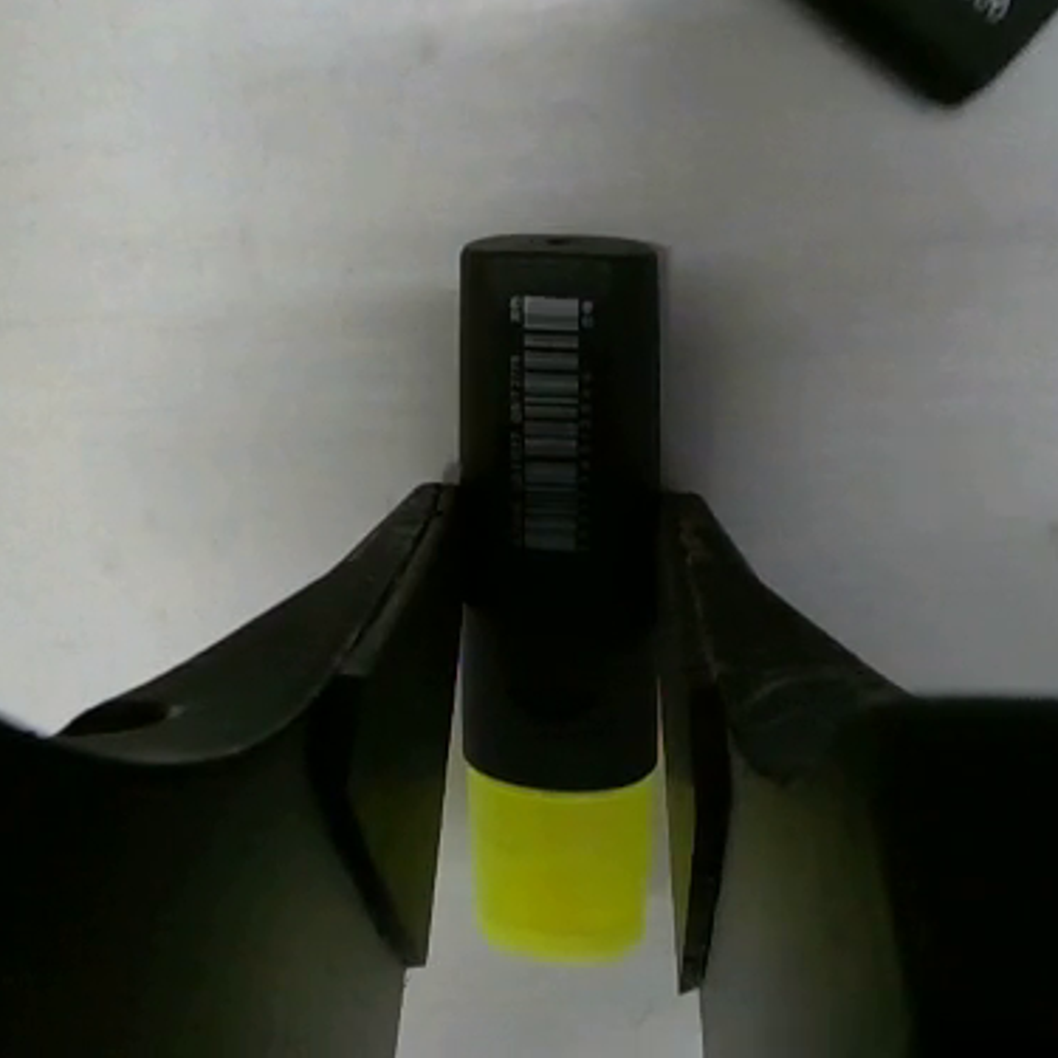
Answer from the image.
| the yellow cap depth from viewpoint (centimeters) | 14.2 |
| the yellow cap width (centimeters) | 2.3 |
